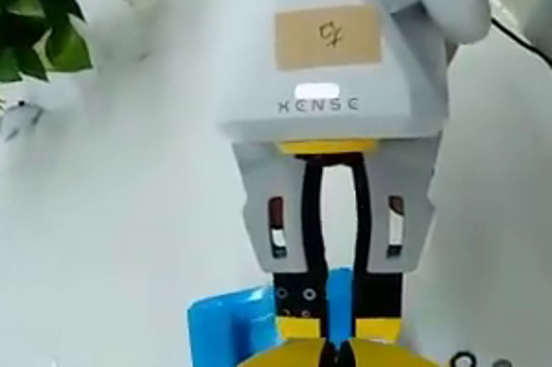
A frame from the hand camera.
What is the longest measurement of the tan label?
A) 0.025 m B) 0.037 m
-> A
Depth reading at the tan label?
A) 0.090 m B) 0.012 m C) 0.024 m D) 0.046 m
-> A
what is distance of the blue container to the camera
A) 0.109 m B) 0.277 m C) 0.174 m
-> B
